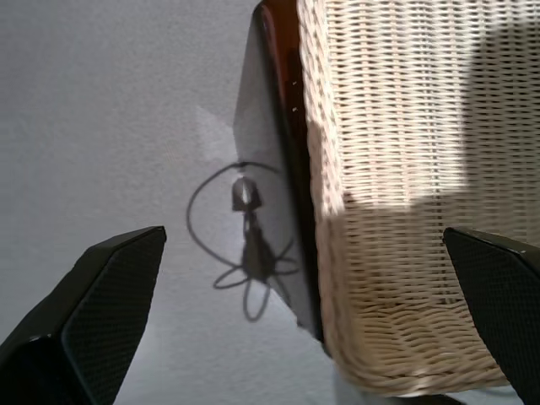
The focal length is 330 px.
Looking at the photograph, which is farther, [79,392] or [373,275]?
[373,275]

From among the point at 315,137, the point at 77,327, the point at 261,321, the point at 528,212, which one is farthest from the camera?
the point at 261,321

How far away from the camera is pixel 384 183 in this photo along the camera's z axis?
0.812 ft

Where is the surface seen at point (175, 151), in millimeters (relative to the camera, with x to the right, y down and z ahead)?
(-166, -96, 599)

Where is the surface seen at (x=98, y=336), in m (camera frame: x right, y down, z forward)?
(-0.038, 0.030, 0.074)

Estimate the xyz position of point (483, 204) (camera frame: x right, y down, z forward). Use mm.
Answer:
(171, 0, 256)

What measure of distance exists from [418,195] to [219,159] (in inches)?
16.03

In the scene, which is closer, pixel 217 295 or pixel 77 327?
pixel 77 327

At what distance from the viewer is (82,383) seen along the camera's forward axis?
0.067m

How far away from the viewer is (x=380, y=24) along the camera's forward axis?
245 mm

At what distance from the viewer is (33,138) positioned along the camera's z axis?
606 millimetres

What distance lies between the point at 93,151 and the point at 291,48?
0.493 m

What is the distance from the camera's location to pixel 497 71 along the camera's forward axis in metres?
0.256

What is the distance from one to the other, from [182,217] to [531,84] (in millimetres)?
512

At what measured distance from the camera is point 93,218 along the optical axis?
1.978 feet

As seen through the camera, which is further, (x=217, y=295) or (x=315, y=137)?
(x=217, y=295)

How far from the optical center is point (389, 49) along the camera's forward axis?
0.247 m

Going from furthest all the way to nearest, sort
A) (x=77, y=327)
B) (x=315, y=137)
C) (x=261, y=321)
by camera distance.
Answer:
1. (x=261, y=321)
2. (x=315, y=137)
3. (x=77, y=327)

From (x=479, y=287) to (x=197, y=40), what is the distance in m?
0.618

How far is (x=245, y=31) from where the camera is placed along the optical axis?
58.0cm

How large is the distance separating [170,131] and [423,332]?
517 mm

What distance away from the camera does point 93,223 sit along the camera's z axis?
603 millimetres

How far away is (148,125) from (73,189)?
0.183 m
